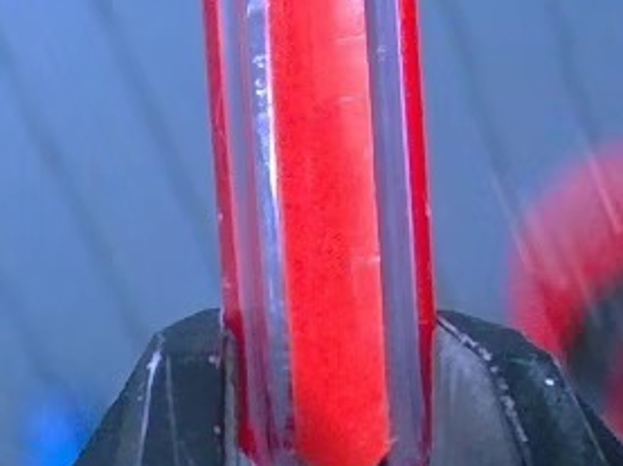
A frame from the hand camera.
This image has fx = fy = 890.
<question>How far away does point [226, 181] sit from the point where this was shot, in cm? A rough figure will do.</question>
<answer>9 centimetres.</answer>
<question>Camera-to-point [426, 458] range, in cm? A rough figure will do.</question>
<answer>9 centimetres.</answer>
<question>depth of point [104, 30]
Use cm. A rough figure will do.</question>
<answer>19 centimetres.</answer>
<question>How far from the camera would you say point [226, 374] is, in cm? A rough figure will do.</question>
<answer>8 centimetres.</answer>
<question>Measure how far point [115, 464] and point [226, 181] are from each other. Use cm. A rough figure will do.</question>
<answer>3 centimetres.</answer>
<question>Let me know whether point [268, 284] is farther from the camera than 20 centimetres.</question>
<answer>No.</answer>
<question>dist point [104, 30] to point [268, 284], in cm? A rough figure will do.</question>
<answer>12 centimetres.</answer>
